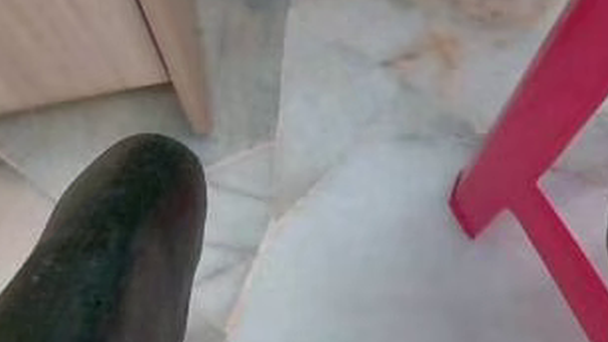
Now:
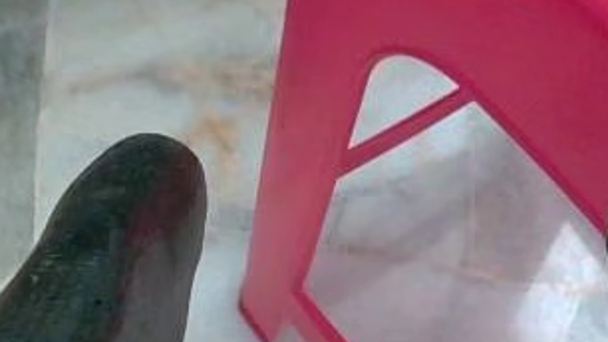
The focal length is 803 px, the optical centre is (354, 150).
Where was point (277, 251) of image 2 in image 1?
[519, 149]
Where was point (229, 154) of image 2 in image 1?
[450, 69]
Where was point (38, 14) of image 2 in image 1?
out of view
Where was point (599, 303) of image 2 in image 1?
out of view
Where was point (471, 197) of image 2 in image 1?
out of view
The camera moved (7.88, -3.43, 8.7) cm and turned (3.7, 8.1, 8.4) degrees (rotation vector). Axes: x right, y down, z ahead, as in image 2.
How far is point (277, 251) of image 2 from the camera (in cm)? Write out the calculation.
Same point in image 1: (519, 149)
Lens distortion: small
Without the rotation = (519, 149) rotated by (-3.7, -8.1, -8.4) degrees = (406, 185)
Parallax in x = 406 - 277 = 129 px
Pixels from centre = 406 - 354 = 52 px
Depth = (focal length * move right - pixels from centre * move ahead) / parallax = (803 * 7.88 - 52 * 8.7) / 129 = (6327.64 - 452.4) / 129 = 5875.24 / 129 = 45.5 cm
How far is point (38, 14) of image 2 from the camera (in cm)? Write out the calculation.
Same point in image 1: out of view, so can't triangulate
Estimated depth ~ 72.5 cm
